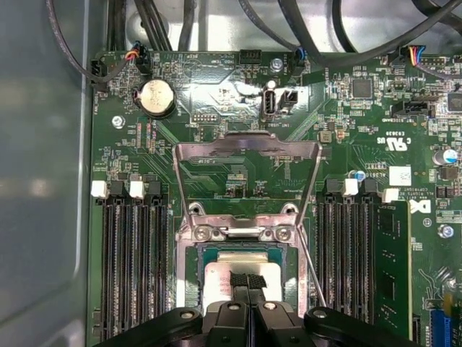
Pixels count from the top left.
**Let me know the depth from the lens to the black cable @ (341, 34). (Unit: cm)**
17.8 cm

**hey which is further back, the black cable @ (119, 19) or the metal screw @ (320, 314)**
the black cable

